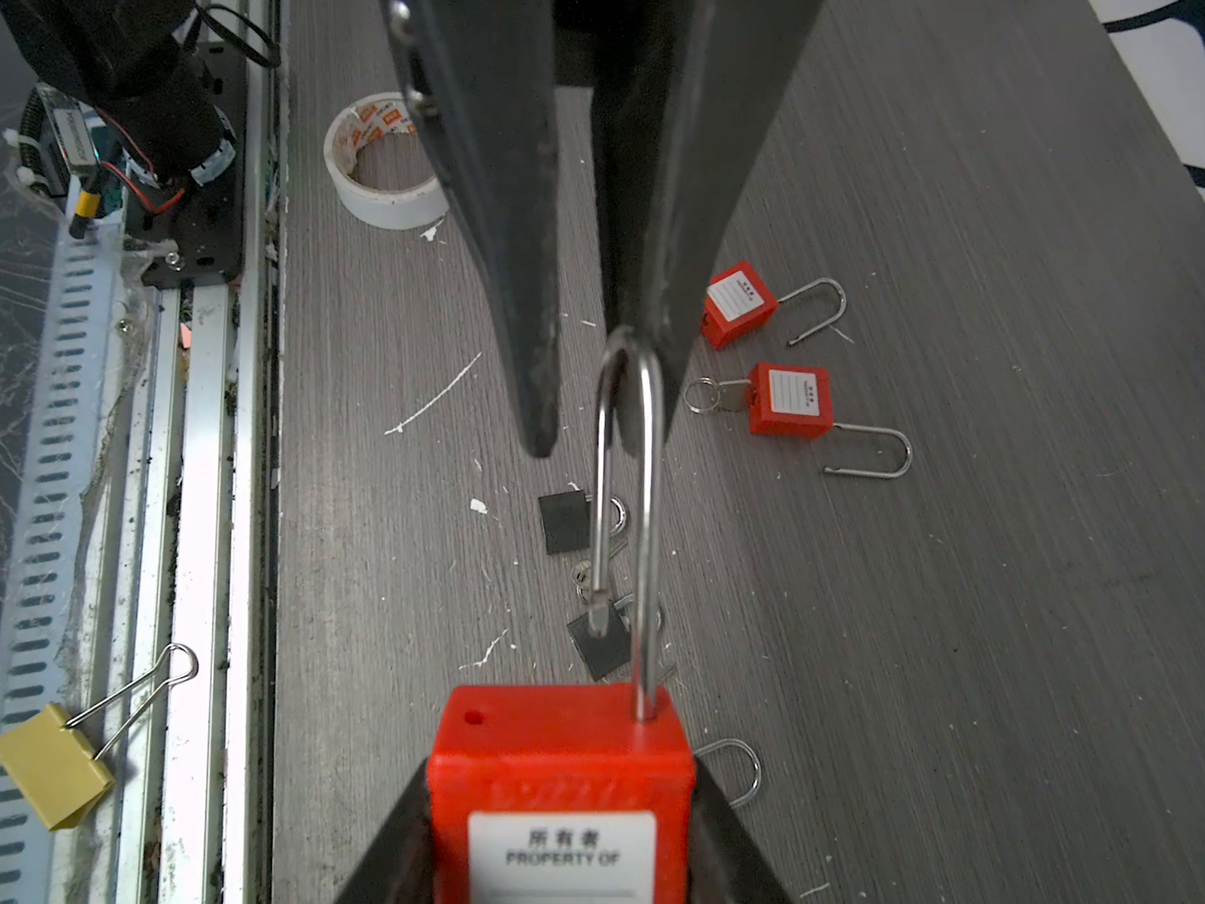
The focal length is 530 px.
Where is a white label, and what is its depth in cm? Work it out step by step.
Position in the image: (559, 871)
Edges: (470, 879), (654, 879)
Size in the image = 654 - 470 = 184 px
Actual size ≈ 2.7 cm
Depth = focal length × actual size / size in the image = 530 × 2.7 / 184 = 7.8 cm
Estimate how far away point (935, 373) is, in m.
0.364
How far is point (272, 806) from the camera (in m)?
0.270
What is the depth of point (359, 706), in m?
0.286
